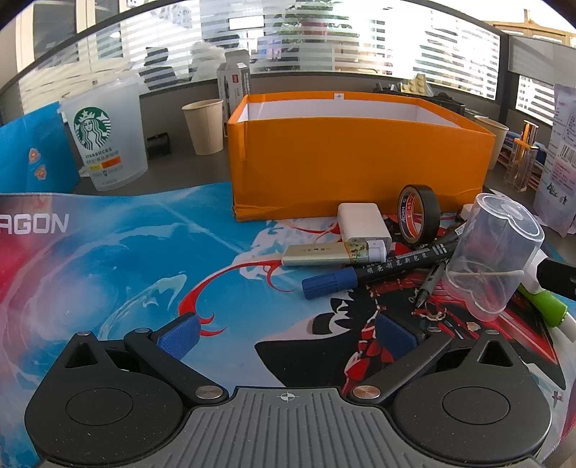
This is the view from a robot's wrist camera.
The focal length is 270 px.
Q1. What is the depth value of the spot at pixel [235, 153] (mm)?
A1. 224 millimeters.

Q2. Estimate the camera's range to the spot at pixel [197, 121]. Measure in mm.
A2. 404 millimeters.

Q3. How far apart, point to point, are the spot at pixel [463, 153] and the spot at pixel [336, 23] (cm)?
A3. 40.8 centimeters.

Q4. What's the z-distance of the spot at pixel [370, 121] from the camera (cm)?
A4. 21.0 centimeters.

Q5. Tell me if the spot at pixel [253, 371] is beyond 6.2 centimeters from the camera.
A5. Yep.

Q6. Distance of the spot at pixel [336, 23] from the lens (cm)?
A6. 40.1 centimeters.

